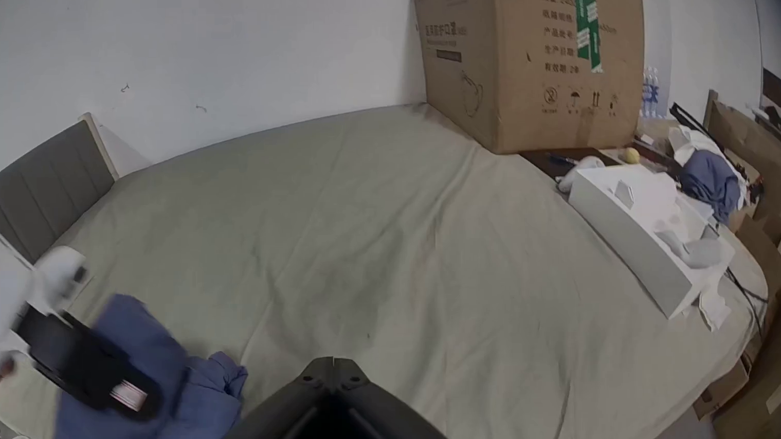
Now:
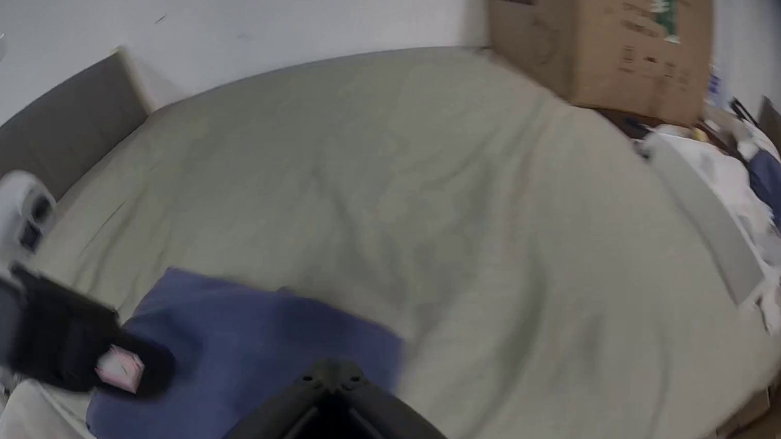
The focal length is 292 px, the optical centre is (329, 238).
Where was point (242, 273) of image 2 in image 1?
[193, 340]
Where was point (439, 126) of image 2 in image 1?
[364, 196]
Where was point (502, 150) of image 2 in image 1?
[417, 214]
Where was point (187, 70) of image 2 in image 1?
[150, 138]
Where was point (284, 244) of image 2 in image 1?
[226, 315]
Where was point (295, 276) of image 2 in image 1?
[233, 342]
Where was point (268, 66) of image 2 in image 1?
[224, 134]
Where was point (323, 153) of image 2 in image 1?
[262, 230]
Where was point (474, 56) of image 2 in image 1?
[411, 114]
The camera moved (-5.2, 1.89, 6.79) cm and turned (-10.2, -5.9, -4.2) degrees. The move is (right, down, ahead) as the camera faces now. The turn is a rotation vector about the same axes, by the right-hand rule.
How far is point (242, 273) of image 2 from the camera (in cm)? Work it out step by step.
In image 1: (193, 340)
Lens distortion: too large to triangulate
Estimated depth ~ 29.0 cm
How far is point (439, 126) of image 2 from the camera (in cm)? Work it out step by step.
In image 1: (364, 196)
Lens distortion: too large to triangulate
Estimated depth ~ 42.1 cm
